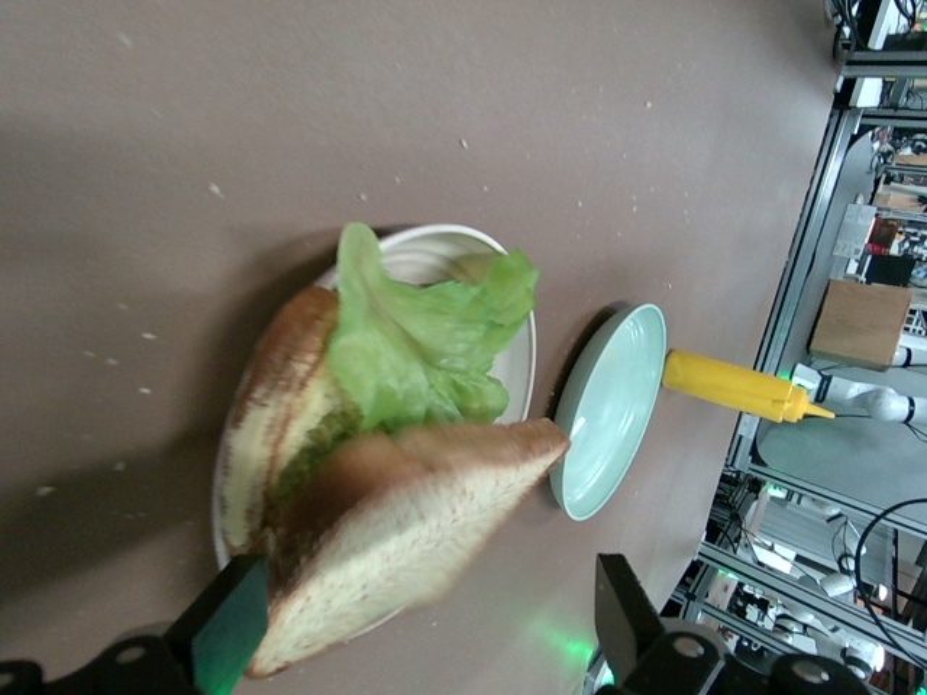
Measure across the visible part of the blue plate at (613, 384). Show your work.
True span: about 19.2 cm
Edges: (566, 513), (641, 306)
Span in pixels = sqrt((641 - 566)^2 + (513 - 306)^2) = 220 px
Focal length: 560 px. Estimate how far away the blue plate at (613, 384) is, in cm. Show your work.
Depth = focal length * true span / span in pixels = 560 * 19.2 / 220 = 48.9 cm
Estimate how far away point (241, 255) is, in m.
0.194
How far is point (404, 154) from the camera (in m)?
0.240
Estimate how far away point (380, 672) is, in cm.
34.9
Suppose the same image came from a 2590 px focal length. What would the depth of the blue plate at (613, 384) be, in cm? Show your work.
Depth = focal length * true span / span in pixels = 2590 * 19.2 / 220 = 226.0 cm
